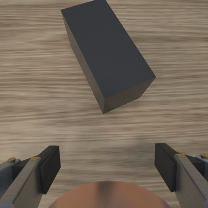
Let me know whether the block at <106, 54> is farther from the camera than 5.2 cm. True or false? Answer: true
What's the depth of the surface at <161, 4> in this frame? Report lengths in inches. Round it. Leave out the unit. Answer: 9
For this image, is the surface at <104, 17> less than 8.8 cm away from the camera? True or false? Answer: false
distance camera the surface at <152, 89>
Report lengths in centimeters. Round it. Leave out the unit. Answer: 17
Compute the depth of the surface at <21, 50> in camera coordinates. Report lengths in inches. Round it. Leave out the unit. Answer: 7
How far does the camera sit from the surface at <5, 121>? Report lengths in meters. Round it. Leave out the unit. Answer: 0.15
